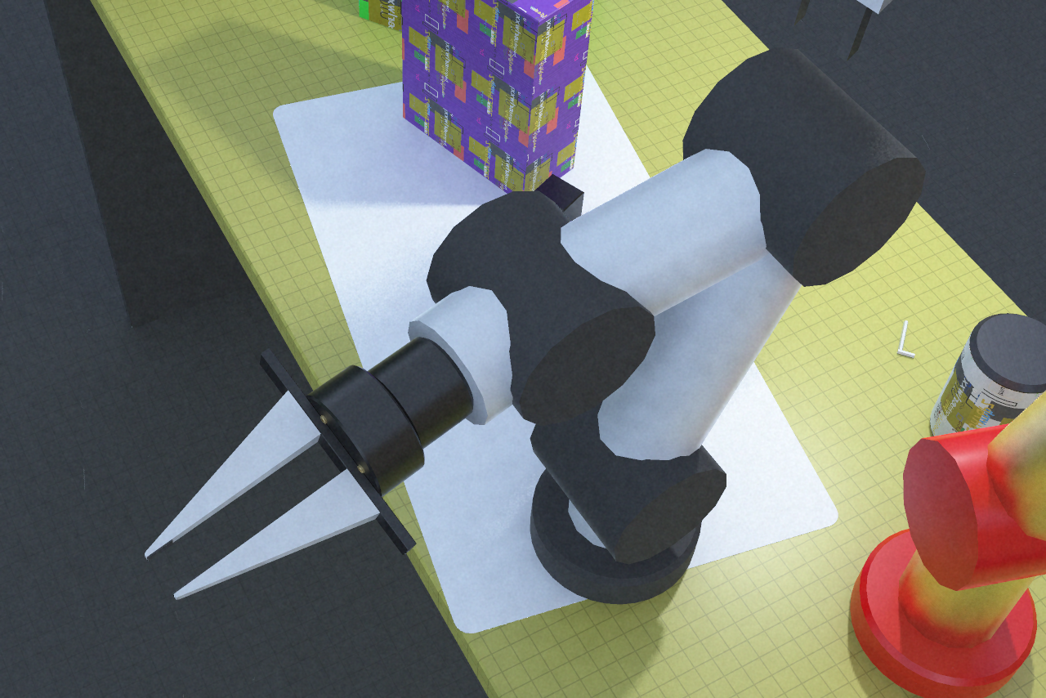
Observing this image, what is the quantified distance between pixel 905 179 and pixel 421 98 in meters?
0.585

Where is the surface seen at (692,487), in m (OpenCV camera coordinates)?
(0.112, 0.092, 0.922)

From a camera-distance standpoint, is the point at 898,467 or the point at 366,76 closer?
the point at 898,467

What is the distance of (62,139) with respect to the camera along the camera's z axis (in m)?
2.361

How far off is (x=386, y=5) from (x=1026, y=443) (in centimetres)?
80.2

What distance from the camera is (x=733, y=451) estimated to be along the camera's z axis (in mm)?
1089

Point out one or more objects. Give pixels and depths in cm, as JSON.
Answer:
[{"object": "hex key", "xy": [902, 342], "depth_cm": 116.2}]

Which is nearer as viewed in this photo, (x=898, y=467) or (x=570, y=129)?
(x=898, y=467)

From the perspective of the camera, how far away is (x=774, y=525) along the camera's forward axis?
3.446ft

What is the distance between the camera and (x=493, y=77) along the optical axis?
3.795 ft

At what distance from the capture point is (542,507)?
1.007 meters

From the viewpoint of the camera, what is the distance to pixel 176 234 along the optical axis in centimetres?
202.7

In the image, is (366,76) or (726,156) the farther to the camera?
(366,76)

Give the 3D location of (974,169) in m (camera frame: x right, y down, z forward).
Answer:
(0.793, -0.315, 2.445)

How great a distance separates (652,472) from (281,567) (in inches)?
42.98

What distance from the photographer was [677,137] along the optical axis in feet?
4.268

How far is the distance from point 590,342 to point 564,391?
39 millimetres

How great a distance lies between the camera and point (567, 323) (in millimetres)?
758
